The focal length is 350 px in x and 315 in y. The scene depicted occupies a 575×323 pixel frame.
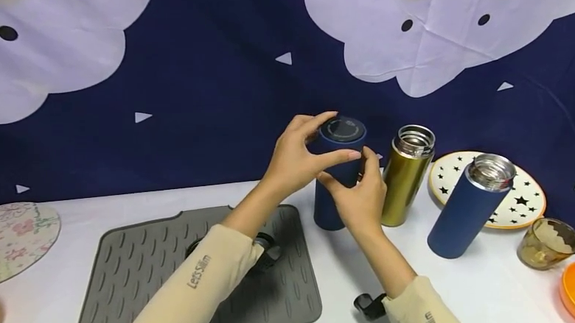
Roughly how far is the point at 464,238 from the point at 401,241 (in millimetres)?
109

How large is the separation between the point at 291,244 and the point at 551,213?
0.494 meters

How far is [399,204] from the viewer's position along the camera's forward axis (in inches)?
22.23

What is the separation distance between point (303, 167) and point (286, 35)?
0.647ft

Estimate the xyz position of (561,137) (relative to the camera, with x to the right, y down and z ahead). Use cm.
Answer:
(49.1, -4.9, 56.8)

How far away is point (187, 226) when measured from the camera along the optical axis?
602 millimetres

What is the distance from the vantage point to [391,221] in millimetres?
601

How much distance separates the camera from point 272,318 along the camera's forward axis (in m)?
0.487

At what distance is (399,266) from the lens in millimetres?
402

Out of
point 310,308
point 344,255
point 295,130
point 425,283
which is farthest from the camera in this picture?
point 344,255

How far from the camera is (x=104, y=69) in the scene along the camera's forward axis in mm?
471

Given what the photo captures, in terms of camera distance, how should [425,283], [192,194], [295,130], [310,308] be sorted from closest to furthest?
[425,283] < [295,130] < [310,308] < [192,194]

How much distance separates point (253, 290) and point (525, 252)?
0.440 m

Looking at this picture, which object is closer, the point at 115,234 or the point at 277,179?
the point at 277,179

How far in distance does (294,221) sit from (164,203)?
0.769ft

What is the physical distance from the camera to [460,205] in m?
0.471

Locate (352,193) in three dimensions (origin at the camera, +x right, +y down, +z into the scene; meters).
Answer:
(0.087, 0.047, 0.454)

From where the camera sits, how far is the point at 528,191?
62.9cm

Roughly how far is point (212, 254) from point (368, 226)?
191mm

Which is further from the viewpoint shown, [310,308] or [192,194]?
[192,194]

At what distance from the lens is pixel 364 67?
0.509m

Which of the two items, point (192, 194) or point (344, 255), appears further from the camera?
point (192, 194)

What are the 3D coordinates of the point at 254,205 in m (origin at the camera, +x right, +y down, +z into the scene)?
(-0.036, 0.055, 0.398)
